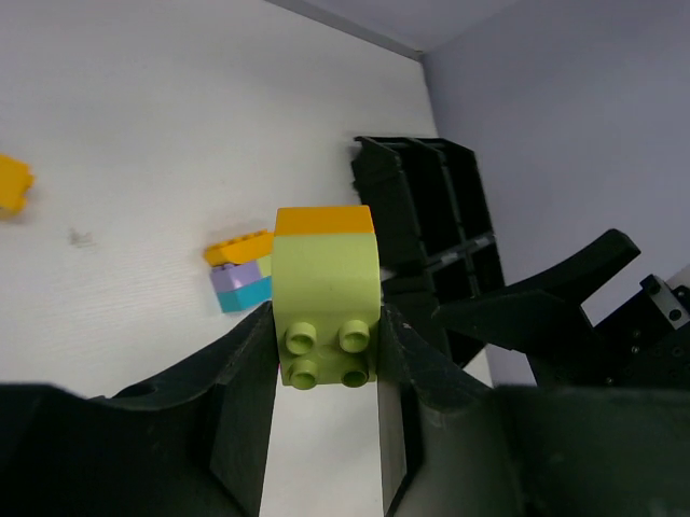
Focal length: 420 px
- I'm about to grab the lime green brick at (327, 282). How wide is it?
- 3.1 centimeters
